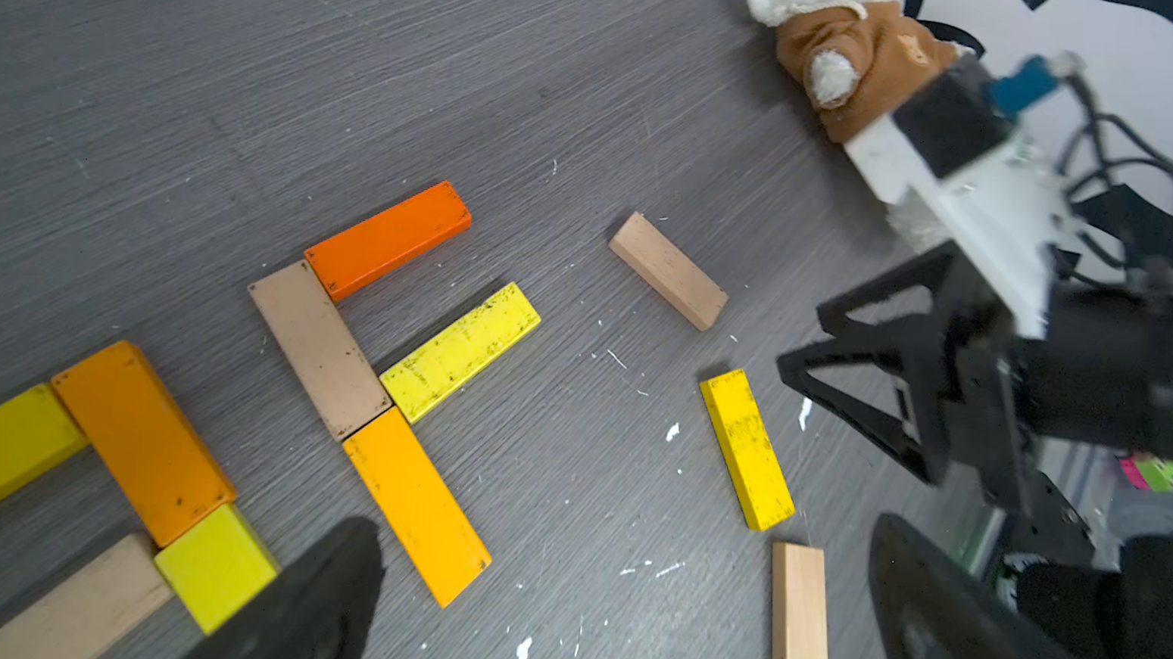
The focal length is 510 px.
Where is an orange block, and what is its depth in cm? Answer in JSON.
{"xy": [373, 248], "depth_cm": 29.4}
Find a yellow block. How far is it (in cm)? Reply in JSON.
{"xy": [767, 503], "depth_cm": 32.3}
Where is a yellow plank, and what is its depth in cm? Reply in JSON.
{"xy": [15, 456], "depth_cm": 21.1}
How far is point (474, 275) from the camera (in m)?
0.32
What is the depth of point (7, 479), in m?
0.21
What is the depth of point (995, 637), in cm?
6.6
